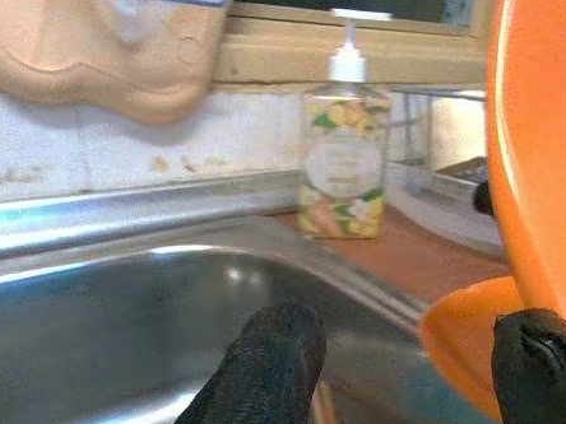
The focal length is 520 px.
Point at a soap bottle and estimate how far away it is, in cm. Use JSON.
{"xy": [346, 115], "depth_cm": 41.4}
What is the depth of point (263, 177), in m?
0.512
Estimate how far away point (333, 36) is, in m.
0.555
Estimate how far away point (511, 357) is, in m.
0.089
